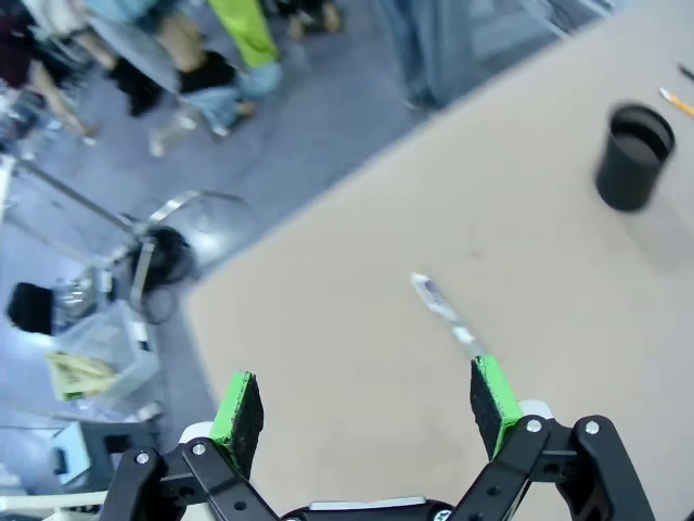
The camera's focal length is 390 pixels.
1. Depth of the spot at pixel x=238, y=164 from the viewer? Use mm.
1901 millimeters.
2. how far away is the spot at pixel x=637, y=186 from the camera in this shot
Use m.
0.330 meters.
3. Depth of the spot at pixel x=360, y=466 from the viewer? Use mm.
393 millimeters.
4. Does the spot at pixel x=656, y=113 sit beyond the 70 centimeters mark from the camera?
Nope.
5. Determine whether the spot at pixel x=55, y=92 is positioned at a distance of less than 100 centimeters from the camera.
Nope.
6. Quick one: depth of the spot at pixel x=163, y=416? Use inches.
60.1 inches.
